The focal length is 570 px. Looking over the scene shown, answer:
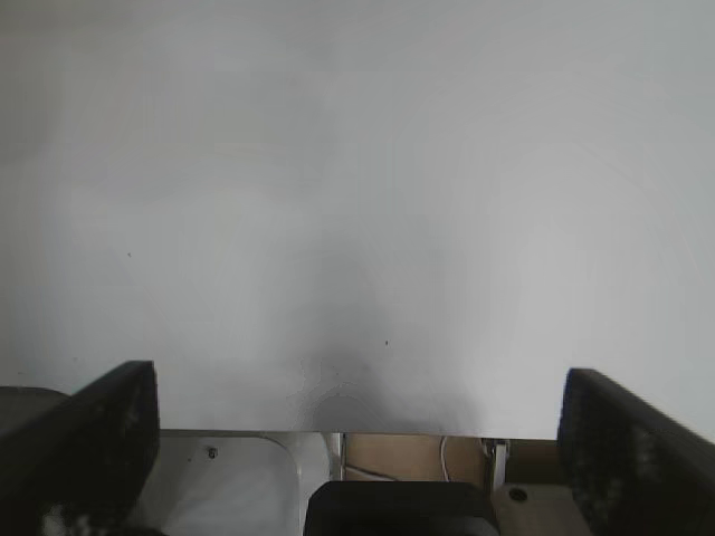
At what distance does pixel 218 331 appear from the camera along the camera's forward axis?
319mm

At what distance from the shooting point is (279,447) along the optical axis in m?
0.360

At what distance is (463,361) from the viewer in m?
0.320

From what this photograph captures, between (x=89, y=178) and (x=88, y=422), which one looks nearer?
(x=88, y=422)

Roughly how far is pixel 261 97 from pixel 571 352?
0.711 ft

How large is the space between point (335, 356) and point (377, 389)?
0.101ft

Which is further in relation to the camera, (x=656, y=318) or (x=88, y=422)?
(x=656, y=318)

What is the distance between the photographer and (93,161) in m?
0.299

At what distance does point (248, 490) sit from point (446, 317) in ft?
0.565

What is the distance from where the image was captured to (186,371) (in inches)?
12.78

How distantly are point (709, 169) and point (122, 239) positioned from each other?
31.3 centimetres

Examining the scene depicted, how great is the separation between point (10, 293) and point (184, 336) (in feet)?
0.326

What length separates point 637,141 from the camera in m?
0.291

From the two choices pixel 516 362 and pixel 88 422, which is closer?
pixel 88 422

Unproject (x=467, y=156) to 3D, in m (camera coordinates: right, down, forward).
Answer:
(0.056, -0.053, 0.295)

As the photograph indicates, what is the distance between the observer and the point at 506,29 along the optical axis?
0.275 metres

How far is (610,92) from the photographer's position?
0.286m

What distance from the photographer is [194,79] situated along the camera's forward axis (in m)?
0.282

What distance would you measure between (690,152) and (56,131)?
0.328 meters

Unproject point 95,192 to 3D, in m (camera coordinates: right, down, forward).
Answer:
(-0.141, -0.035, 0.303)

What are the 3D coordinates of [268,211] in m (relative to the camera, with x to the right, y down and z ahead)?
(-0.049, -0.025, 0.303)
